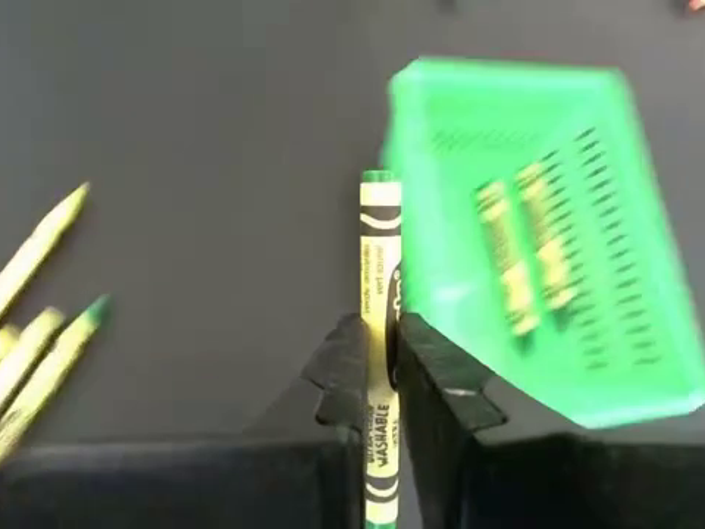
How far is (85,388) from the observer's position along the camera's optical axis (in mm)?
188

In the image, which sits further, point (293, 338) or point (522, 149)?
point (522, 149)

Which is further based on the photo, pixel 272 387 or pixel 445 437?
pixel 272 387

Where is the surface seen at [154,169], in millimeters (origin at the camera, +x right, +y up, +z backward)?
(-92, 44, -219)

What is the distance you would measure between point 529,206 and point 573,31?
14.6 centimetres

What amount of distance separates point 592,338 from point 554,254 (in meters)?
0.05

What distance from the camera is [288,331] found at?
21.7cm

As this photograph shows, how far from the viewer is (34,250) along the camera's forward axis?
18.9cm

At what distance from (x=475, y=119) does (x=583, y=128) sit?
2.09 inches

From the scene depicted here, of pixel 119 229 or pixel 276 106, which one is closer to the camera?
pixel 119 229

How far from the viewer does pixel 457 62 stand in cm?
28.5

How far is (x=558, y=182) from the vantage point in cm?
25.2

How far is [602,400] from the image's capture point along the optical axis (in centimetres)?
19.4

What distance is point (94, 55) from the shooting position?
225 mm

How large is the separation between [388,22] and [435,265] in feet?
0.56

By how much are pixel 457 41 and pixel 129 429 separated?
27.2cm

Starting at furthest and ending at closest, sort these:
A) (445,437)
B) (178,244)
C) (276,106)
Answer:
(276,106) > (178,244) > (445,437)

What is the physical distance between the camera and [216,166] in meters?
0.23

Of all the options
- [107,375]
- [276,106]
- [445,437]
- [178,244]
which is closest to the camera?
[445,437]

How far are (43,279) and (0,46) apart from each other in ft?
0.38

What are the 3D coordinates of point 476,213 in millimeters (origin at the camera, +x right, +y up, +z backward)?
(66, 27, -258)

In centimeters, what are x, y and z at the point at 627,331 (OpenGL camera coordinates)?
(12.4, -3.0, -21.9)

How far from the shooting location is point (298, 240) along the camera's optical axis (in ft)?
0.75
